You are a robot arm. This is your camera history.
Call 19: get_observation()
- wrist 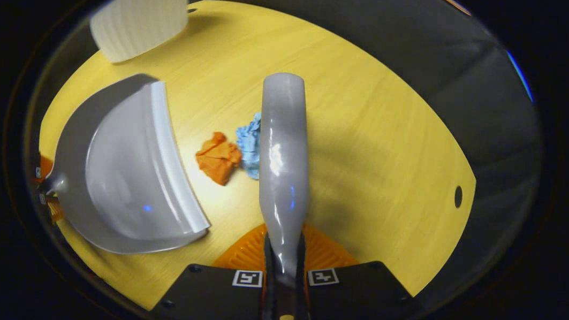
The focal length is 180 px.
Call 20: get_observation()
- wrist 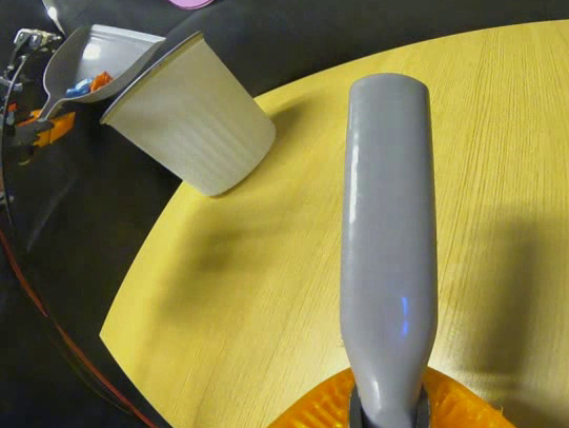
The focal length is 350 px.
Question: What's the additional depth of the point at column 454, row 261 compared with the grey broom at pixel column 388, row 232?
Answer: 10.1 cm

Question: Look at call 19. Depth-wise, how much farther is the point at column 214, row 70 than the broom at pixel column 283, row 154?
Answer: 7.1 cm

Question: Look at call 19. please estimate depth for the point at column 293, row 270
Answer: 8.6 cm

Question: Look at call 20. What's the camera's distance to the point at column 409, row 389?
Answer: 8.1 cm

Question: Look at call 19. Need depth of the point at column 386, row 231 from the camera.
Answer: 16.2 cm

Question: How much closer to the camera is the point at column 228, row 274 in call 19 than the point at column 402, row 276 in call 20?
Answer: 3.2 cm

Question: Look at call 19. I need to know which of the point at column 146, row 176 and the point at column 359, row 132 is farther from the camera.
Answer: The point at column 359, row 132

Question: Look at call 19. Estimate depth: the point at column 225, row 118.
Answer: 16.2 cm

